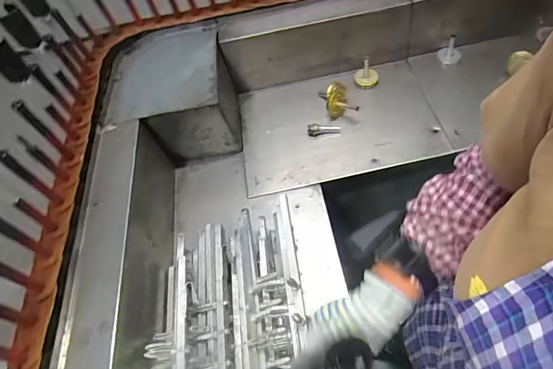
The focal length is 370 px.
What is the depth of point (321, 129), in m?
0.96
